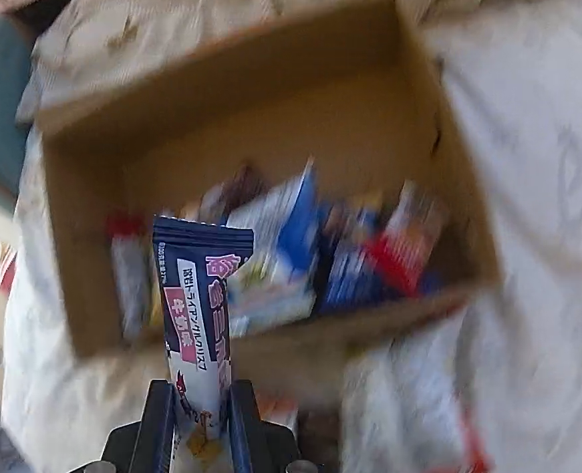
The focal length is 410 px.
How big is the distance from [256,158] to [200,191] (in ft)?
0.180

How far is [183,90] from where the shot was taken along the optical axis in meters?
0.280

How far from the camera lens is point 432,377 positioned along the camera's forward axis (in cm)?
19.7

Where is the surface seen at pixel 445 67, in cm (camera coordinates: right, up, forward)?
(16.0, 16.8, 36.6)

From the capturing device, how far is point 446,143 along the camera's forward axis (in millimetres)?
247

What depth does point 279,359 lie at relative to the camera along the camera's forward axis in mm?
291

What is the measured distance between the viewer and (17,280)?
458 millimetres

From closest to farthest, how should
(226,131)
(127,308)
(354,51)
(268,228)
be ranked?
(268,228) → (354,51) → (127,308) → (226,131)

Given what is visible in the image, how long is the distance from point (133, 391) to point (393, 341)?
0.223m

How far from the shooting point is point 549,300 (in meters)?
0.241

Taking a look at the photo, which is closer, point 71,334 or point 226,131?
point 71,334

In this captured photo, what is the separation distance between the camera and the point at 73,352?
24.7cm

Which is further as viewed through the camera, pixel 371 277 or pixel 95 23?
pixel 95 23

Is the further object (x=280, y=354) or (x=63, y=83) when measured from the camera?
(x=63, y=83)

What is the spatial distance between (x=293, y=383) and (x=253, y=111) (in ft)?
0.716

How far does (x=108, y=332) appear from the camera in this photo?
0.288 metres

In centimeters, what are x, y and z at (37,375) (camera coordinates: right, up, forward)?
(-26.3, -14.4, 35.4)

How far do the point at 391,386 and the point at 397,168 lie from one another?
0.166 meters

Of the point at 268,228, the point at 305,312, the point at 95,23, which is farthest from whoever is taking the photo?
the point at 95,23

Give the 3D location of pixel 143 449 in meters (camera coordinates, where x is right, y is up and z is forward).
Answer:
(-0.030, -0.046, 0.076)

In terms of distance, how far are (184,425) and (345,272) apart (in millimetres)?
158

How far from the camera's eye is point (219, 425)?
0.106 metres

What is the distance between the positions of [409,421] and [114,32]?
0.673 m
